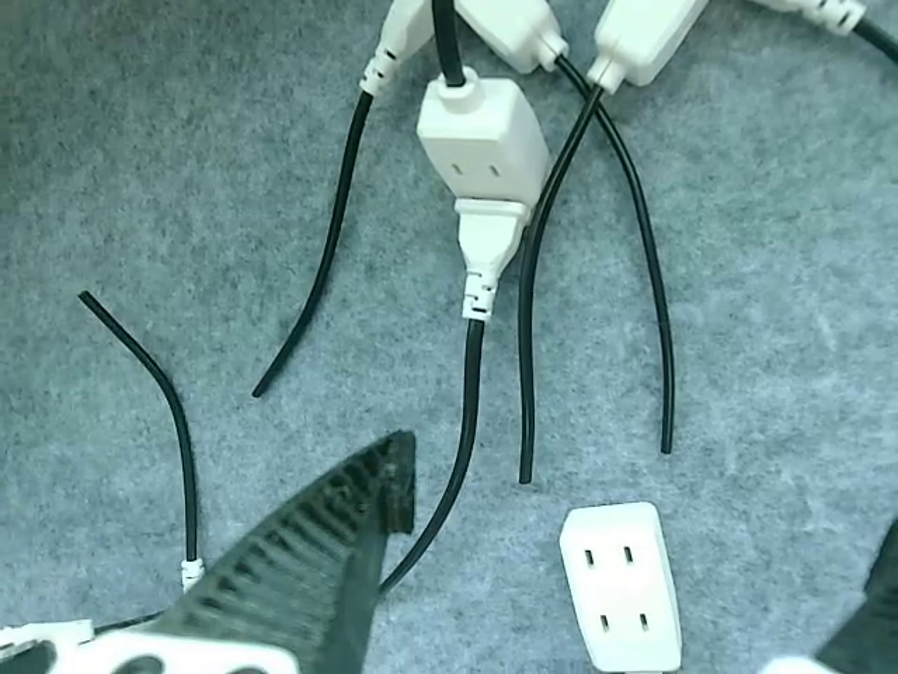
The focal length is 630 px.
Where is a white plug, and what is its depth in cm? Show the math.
Pixel: (612, 544)
Edge pixels: (574, 600), (672, 579)
Span in the image = sqrt((672 - 574)**2 + (600 - 579)**2) = 100 px
Physical span ~ 3.1 cm
Depth = focal length * physical span / span in the image = 630 * 3.1 / 100 = 19.5 cm
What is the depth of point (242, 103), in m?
0.255
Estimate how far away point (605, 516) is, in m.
0.202
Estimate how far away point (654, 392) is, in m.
0.204
